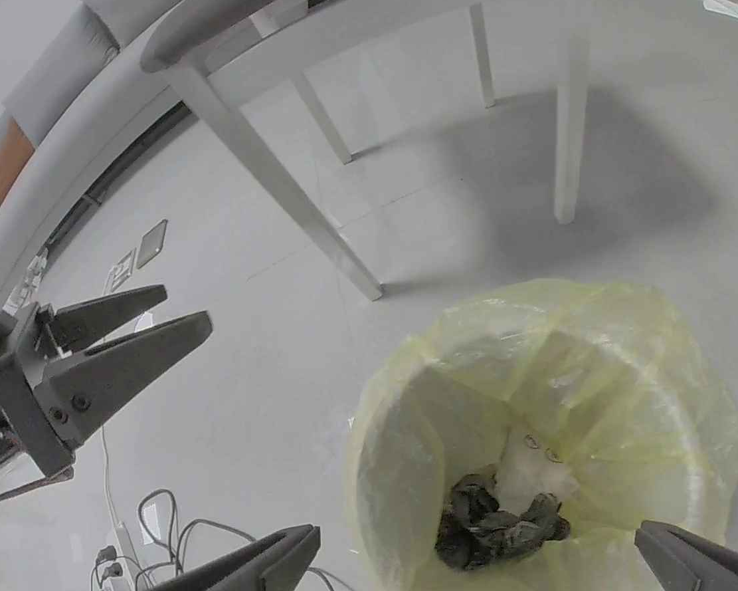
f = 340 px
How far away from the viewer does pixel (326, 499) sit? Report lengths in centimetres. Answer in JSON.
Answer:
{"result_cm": 46.0}
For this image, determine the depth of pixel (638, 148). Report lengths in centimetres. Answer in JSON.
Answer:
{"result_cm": 49.8}
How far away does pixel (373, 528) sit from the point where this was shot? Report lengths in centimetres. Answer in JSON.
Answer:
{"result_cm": 20.0}
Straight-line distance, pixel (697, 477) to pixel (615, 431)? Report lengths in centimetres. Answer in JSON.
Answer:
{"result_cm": 7.4}
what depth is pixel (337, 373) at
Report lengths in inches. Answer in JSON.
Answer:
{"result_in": 21.5}
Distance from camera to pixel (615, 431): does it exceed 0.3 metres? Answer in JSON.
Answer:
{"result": false}
